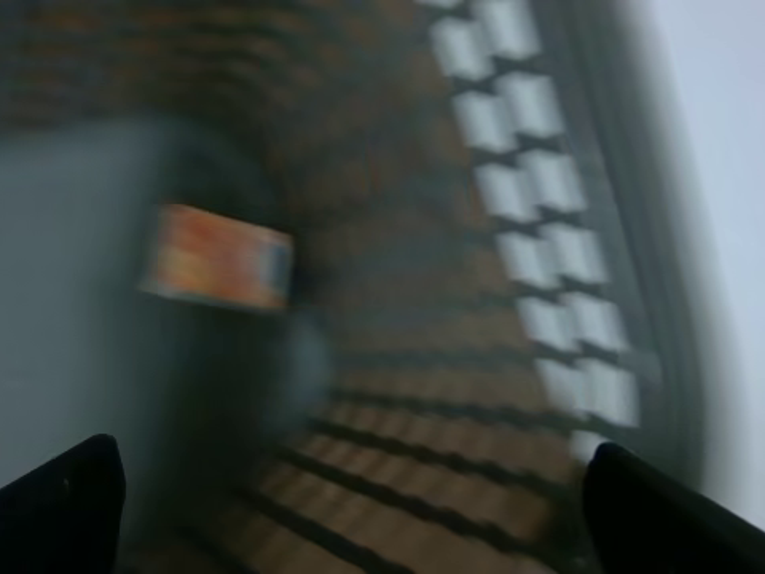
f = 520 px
Query: If we only count the gripper's forward direction, how far is the red packet @ (222, 265) from the fingertips?
A) 0.409 m B) 1.417 m C) 0.761 m D) 0.220 m
Result: D) 0.220 m
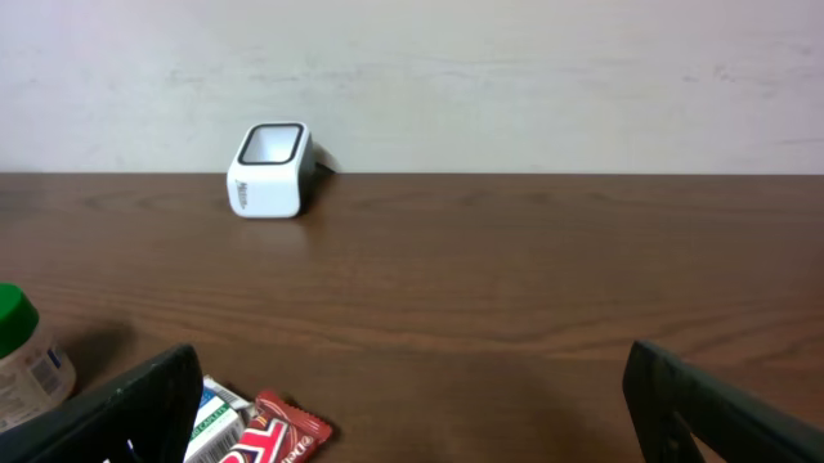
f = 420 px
Query: If we only count the gripper's forward direction, how far is the green-lidded jar @ (35, 365) from the fingertips?
A) 0.285 m B) 0.608 m C) 0.062 m D) 0.133 m
Result: D) 0.133 m
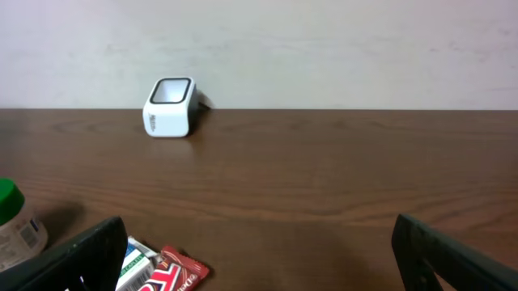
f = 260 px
Query: If we only count the gripper's forward direction, how far is the green-lidded jar @ (24, 237) from the fingertips?
A) 0.132 m B) 0.037 m C) 0.070 m
Result: A) 0.132 m
